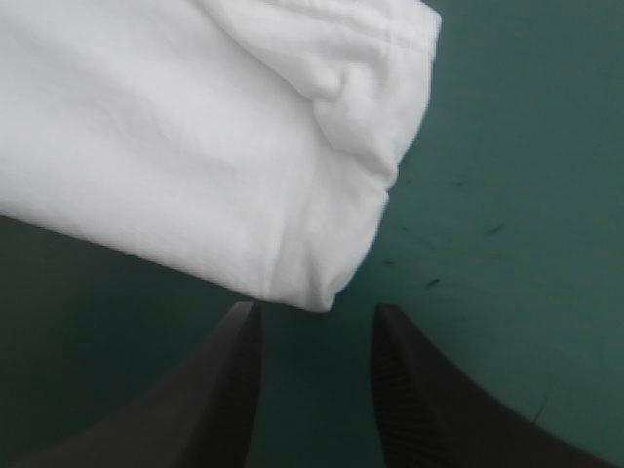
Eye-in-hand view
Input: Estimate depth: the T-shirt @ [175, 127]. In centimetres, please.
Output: The T-shirt @ [175, 127] sits about 19.4 cm away.
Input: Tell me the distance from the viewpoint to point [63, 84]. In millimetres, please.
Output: I'd say 201 mm.
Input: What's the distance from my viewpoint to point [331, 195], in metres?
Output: 0.190 m, roughly.
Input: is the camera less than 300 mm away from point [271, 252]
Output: Yes
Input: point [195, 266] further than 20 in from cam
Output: No
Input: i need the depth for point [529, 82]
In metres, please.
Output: Point [529, 82] sits about 0.193 m away.
